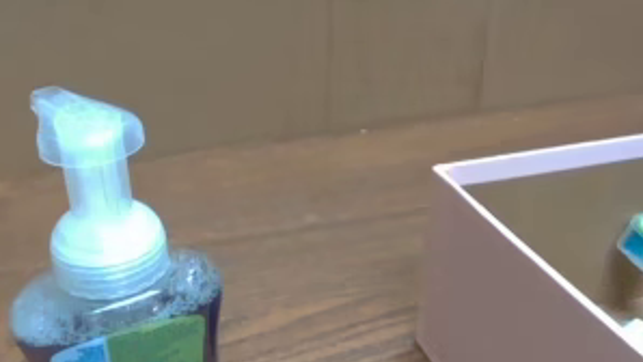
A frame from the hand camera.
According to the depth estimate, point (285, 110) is 636 mm from the camera.
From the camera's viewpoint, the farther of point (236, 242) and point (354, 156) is point (354, 156).
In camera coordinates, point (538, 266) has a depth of 269 mm.
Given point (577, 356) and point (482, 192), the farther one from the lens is point (482, 192).
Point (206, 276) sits 266 mm from the camera.
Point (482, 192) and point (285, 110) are 310 mm apart.
